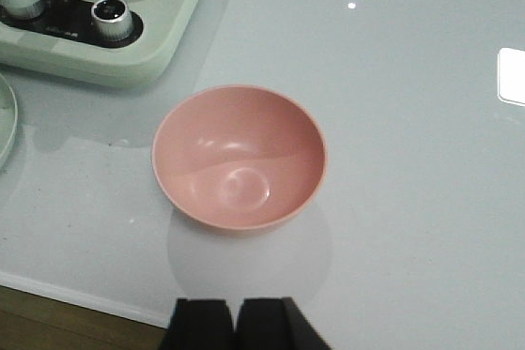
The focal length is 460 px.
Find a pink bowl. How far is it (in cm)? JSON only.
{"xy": [240, 156], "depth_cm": 41.2}
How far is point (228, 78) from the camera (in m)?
0.47
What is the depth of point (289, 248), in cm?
38.1
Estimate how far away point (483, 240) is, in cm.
38.6
